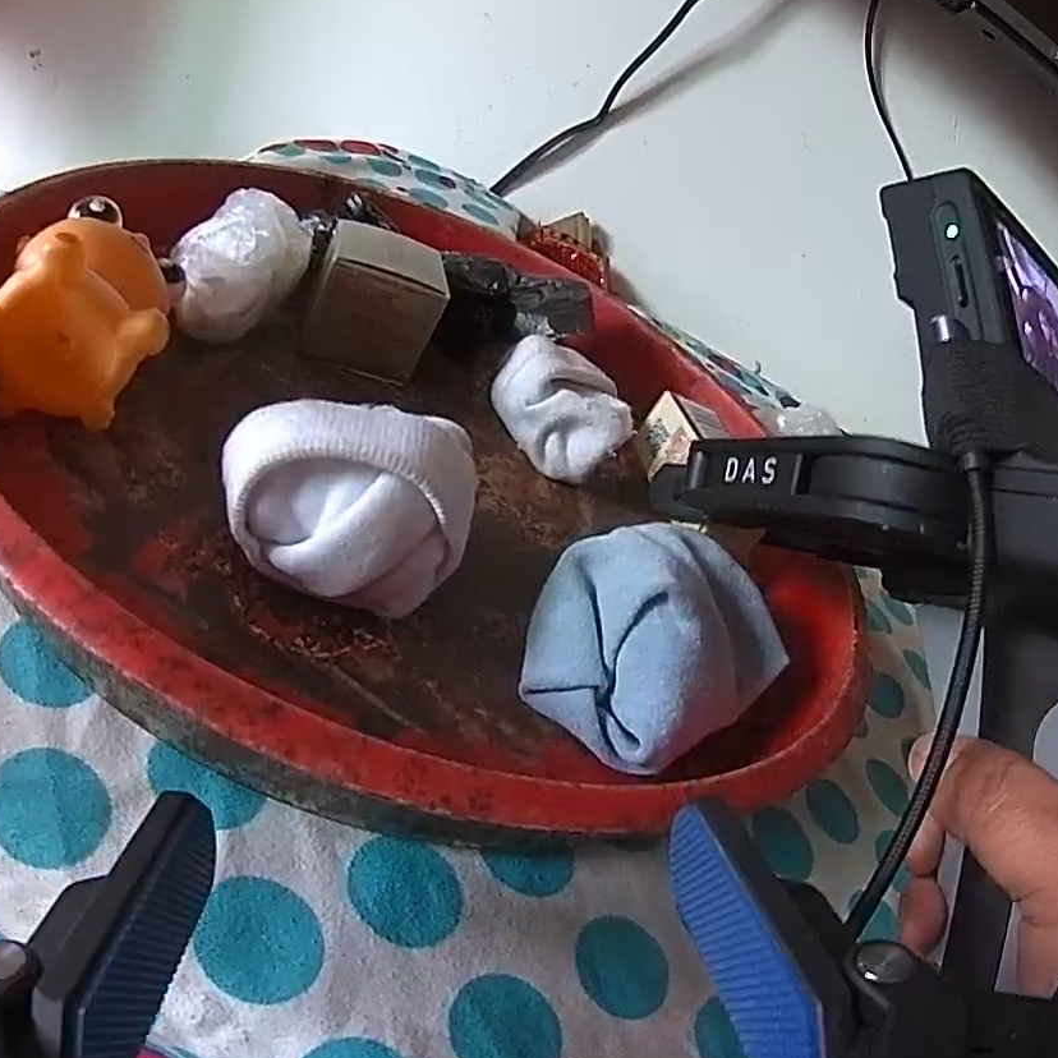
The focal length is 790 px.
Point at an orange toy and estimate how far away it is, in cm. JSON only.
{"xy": [69, 307], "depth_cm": 17.1}
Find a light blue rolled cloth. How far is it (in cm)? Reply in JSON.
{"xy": [644, 652], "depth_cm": 18.1}
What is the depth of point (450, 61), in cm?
46.0
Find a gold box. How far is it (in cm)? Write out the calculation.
Position in the image: (378, 299)
Endpoints: (310, 280), (438, 322)
Apparent size = √((438 − 310)² + (322 − 280)²) = 135 px
Actual size ≈ 4.8 cm
Depth = focal length × actual size / apparent size = 790 × 4.8 / 135 = 28.1 cm
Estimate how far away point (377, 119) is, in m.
0.50
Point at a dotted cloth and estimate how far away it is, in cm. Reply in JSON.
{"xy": [248, 932], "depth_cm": 13.0}
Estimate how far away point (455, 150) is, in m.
0.50
